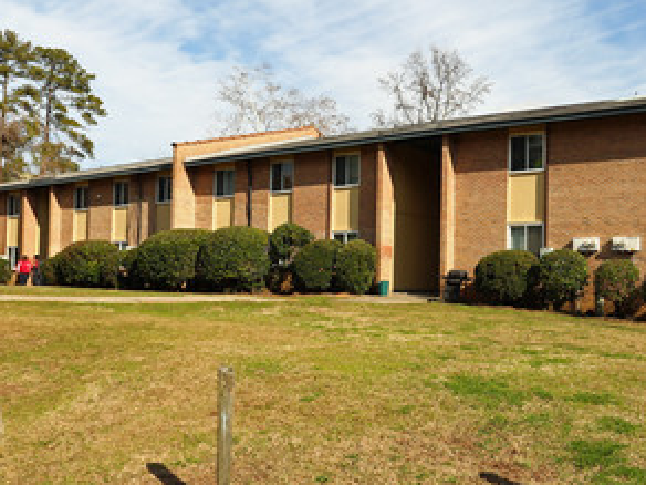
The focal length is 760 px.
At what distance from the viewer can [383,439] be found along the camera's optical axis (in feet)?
27.9

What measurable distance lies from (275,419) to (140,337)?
5.38m

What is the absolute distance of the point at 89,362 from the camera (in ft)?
41.9

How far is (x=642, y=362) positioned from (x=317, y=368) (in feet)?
17.0

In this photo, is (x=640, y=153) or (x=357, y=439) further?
(x=640, y=153)

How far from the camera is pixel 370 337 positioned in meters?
14.2

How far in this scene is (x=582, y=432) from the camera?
8.24m

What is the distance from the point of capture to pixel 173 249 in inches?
1153

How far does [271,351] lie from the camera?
12738mm

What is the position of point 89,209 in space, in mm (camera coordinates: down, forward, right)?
(-1822, 42236, -11858)

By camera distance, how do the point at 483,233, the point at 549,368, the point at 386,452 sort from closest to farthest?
the point at 386,452
the point at 549,368
the point at 483,233

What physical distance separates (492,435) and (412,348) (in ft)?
15.2

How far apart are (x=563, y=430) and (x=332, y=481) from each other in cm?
266

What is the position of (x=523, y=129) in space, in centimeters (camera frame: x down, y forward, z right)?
(-358, 2344, 637)

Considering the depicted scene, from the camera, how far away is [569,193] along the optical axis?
72.5 ft

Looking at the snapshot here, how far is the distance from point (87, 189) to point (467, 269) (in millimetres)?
25072

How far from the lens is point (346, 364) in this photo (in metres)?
11.7

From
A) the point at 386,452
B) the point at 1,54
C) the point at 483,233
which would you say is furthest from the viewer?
the point at 1,54

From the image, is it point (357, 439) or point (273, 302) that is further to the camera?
point (273, 302)

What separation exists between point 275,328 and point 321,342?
1.82 meters

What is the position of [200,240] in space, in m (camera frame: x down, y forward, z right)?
(-0.13, 29.25, -4.37)

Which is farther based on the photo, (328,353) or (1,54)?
(1,54)

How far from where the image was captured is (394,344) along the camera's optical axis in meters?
13.4
